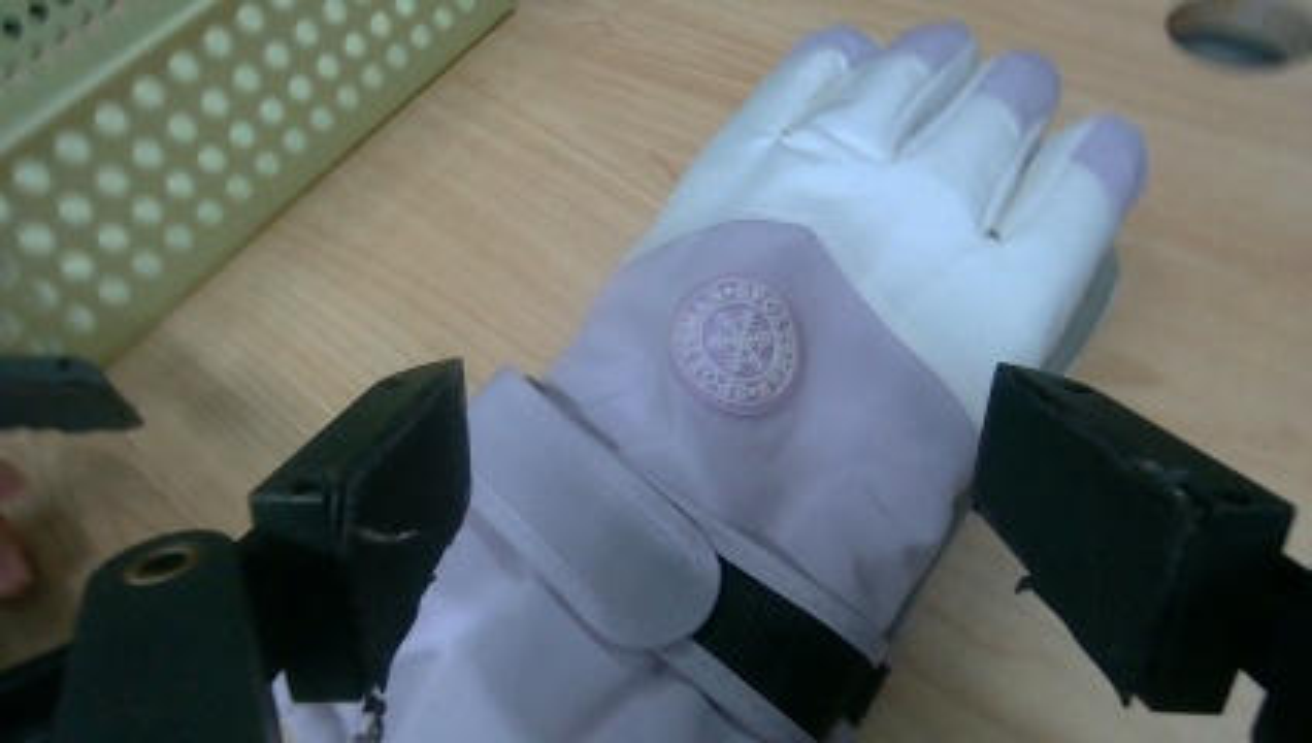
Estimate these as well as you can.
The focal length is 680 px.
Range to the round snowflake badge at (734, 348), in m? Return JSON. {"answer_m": 0.139}
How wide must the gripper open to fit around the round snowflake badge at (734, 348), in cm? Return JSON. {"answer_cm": 2.7}
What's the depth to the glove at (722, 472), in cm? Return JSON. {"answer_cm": 13.4}
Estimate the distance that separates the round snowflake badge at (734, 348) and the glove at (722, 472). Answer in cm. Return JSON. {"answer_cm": 2.5}
